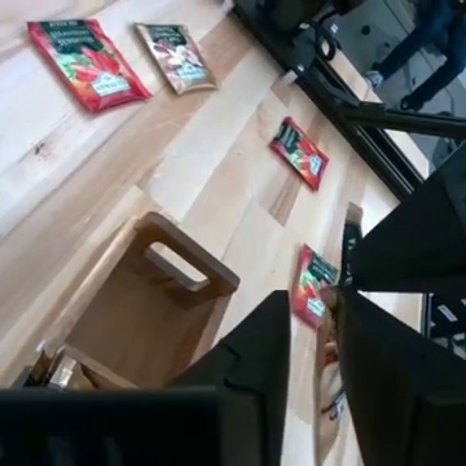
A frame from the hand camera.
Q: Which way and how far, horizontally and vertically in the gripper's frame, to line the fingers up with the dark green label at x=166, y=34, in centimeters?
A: Go 11.4 cm left and 10.0 cm up.
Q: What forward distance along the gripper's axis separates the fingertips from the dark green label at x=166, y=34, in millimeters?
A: 332 mm.
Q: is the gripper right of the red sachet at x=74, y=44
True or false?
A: true
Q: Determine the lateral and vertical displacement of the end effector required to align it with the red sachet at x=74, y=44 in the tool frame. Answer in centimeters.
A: Move 16.3 cm left and 8.4 cm up.
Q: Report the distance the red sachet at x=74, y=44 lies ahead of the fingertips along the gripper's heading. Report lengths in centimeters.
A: 24.5 cm forward.
